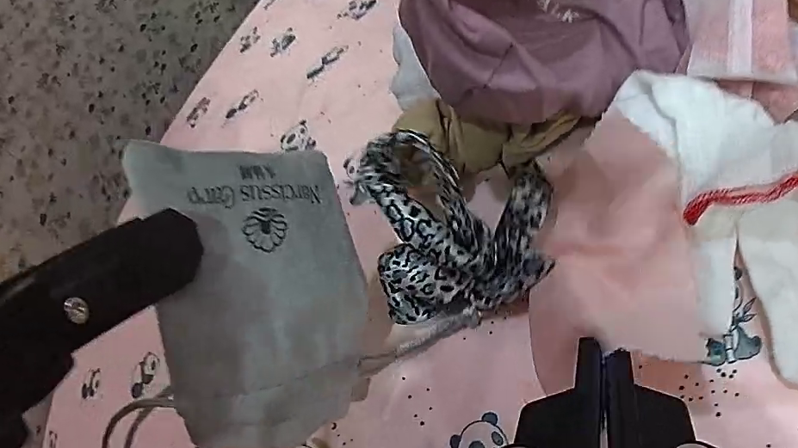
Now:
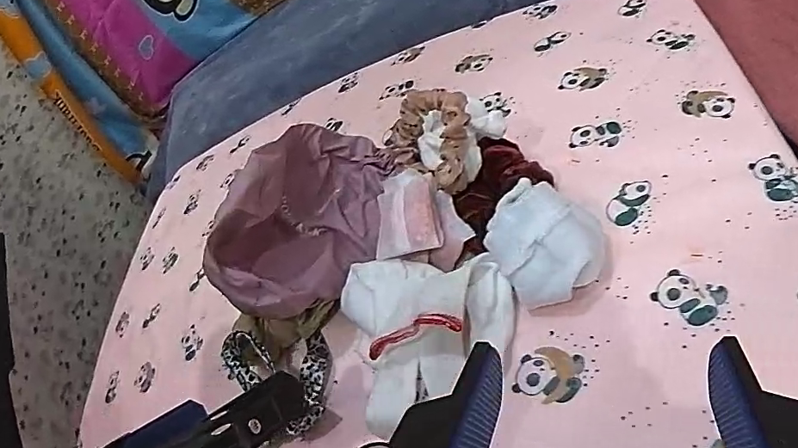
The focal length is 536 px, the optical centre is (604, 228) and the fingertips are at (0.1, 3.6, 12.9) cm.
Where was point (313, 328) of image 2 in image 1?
[529, 153]
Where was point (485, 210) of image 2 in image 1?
out of view
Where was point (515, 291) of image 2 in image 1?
out of view
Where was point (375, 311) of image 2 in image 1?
[687, 148]
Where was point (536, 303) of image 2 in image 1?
out of view
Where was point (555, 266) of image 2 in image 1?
out of view
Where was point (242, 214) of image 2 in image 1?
out of view
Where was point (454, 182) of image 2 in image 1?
out of view
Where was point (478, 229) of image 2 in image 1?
out of view
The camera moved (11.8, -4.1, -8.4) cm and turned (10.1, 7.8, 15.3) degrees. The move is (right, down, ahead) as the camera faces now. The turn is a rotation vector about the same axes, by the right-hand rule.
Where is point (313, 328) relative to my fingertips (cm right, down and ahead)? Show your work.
Same point in image 1: (529, 153)
Lens distortion: too large to triangulate
Depth by eye ≈ 28.2 cm
Right of the camera ≈ -17.4 cm
Down from the camera ≈ 5.9 cm
Offset = (right, down, depth) − fingertips = (-17.4, 5.9, 28.2) − (0.1, 3.6, 12.9) = (-17.5, 2.3, 15.3) cm
Between the fingers? no
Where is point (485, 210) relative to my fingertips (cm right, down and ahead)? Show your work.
Same point in image 1: out of view, so can't triangulate
Depth by eye ≈ 29.2 cm
Right of the camera = (x − centre x) × depth ÷ focal length = (485 − 604) × 29.2 ÷ 536 = -6.5 cm
Down from the camera = (y − centre y) × depth ÷ focal length = (210 − 228) × 29.2 ÷ 536 = -1.0 cm
Offset = (right, down, depth) − fingertips = (-6.5, -1.0, 29.2) − (0.1, 3.6, 12.9) = (-6.6, -4.6, 16.3) cm
Between the fingers? no
